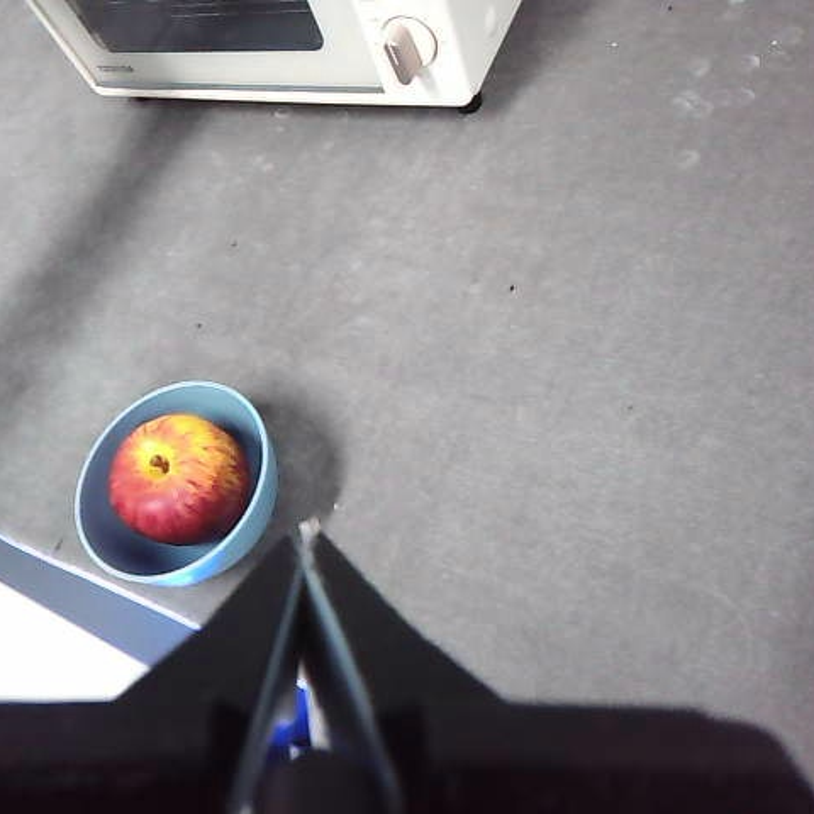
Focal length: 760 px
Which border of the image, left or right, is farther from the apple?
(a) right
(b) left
a

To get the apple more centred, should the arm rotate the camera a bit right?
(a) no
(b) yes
a

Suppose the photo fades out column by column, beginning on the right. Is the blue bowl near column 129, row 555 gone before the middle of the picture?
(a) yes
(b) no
b

